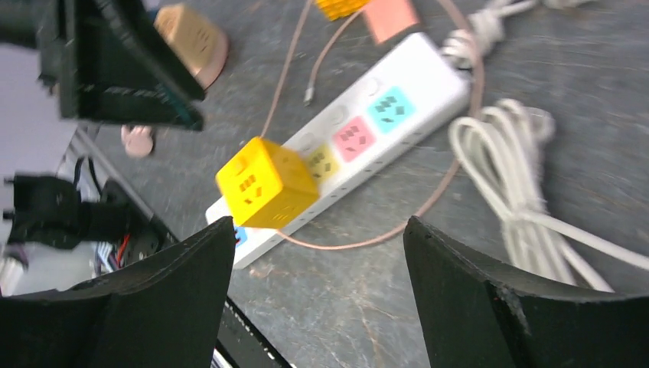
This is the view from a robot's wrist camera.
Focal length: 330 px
i need the depth for pixel (435, 266)
(in cm)
About 10.7 cm.
Can you tell how far pixel (168, 245) is from the camera? (in cm)
About 46.1 cm.
Estimate the camera's range to pixel (583, 33). (in cm)
About 25.4 cm.
Depth estimate for pixel (229, 80), please. (in cm)
About 46.0 cm.
